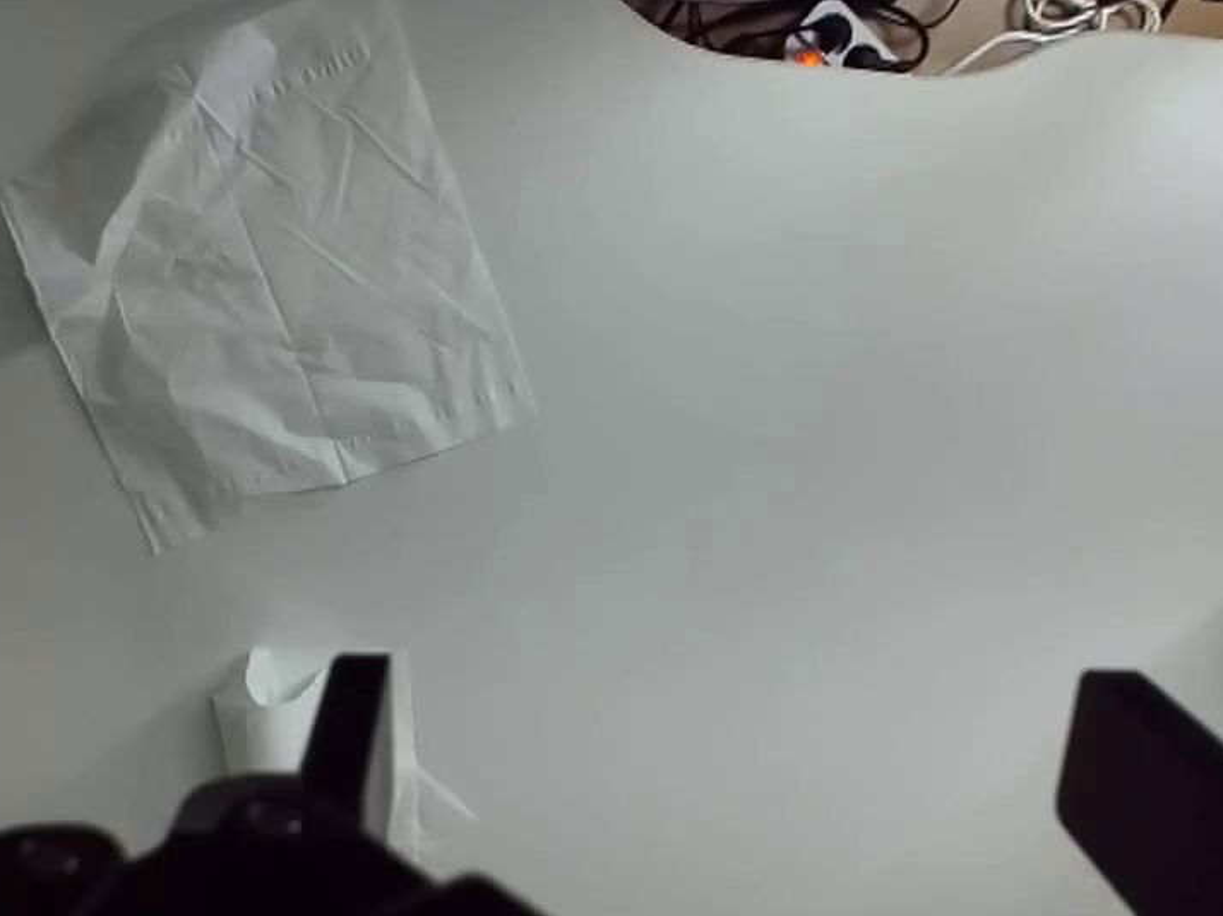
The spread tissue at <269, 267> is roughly 20.6 centimeters across.
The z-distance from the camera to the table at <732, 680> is 67.8 centimeters.
